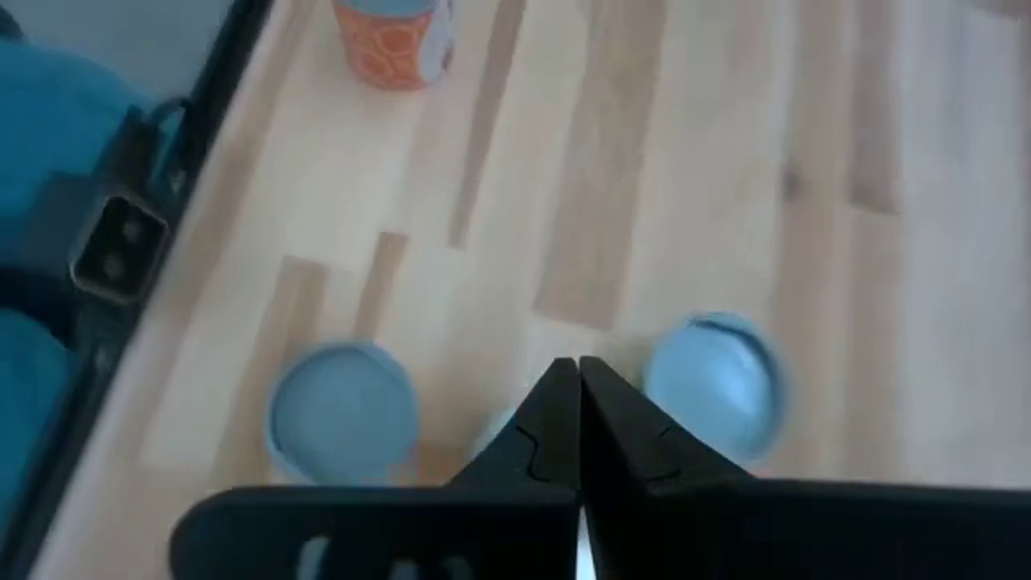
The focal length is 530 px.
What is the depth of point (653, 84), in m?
0.325
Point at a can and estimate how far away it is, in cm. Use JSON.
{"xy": [395, 31], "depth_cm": 26.3}
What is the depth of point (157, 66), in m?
0.290
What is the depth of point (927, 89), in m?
0.356
